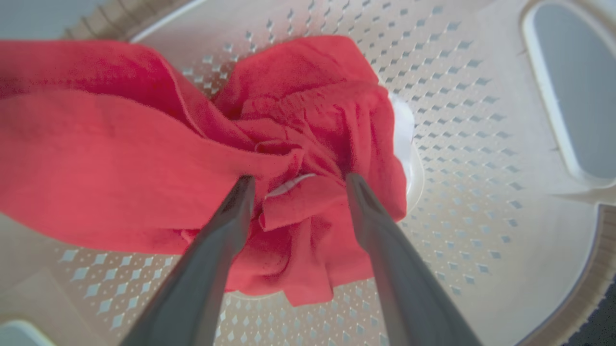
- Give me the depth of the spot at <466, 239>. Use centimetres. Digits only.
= 20.9
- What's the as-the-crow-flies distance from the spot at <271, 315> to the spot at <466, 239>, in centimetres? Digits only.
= 19.4
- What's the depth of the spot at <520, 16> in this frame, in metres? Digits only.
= 0.120
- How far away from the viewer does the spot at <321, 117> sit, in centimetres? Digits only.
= 15.2
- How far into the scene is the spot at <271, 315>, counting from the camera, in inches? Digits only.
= 9.1
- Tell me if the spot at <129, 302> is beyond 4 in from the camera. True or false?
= True
